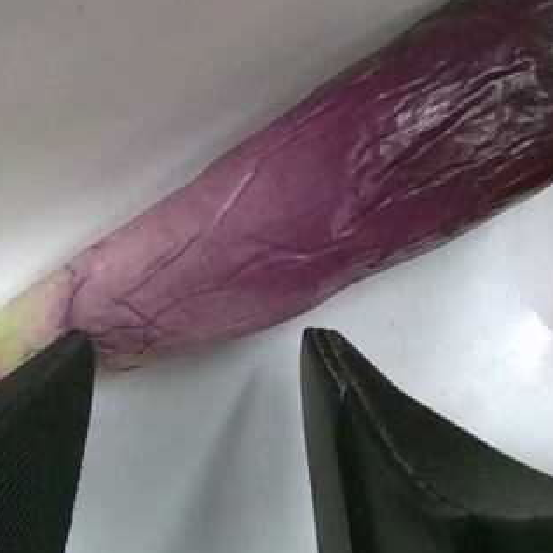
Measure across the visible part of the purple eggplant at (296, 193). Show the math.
True span ≈ 3.4 cm
Endpoints: (257, 133), (356, 282)
Span in pixels = √((356 − 257)² + (282 − 133)²) = 179 px
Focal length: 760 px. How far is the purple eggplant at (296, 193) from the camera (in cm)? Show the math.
Distance from the camera = focal length × true span ÷ span in pixels = 760 × 3.4 ÷ 179 = 14.4 cm
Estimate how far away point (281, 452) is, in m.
0.173
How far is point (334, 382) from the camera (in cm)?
11.4
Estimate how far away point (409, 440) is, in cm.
9.0
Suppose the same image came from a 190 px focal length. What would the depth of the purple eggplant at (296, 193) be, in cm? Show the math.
Distance from the camera = focal length × true span ÷ span in pixels = 190 × 3.4 ÷ 179 = 3.6 cm
